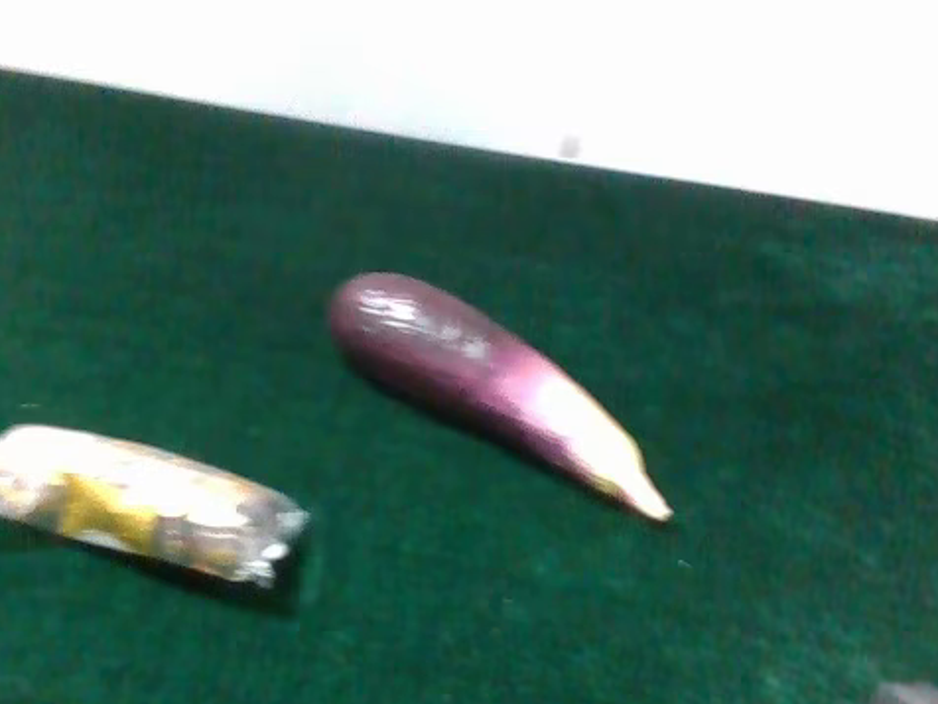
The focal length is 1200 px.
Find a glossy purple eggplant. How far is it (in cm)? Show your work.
Position in the image: (430, 346)
Edges: (334, 298), (639, 451)
Apparent span = sqrt((639 - 334)^2 + (451 - 298)^2) = 341 px
Actual span: about 14.8 cm
Distance = focal length * actual span / apparent span = 1200 * 14.8 / 341 = 52.1 cm
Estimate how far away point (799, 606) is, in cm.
46.7
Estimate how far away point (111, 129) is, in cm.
67.1
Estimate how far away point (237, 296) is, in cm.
57.9
